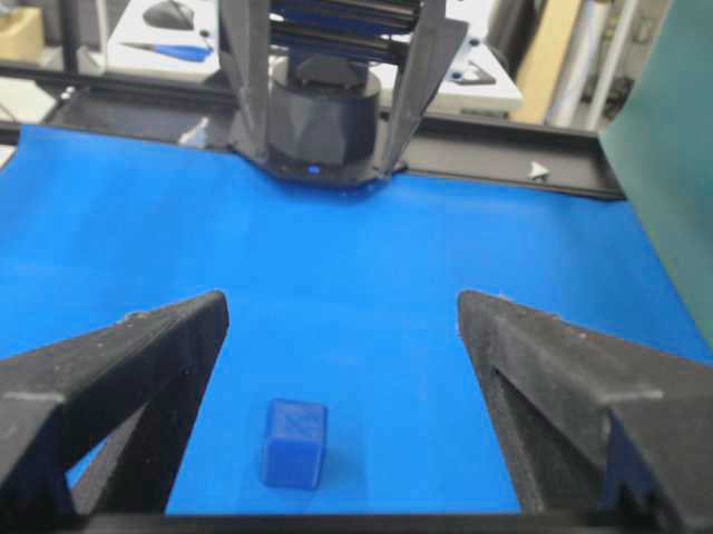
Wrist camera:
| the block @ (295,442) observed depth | 43.9 cm. |
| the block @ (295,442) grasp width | 3.7 cm. |
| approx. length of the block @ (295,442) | 5.5 cm. |
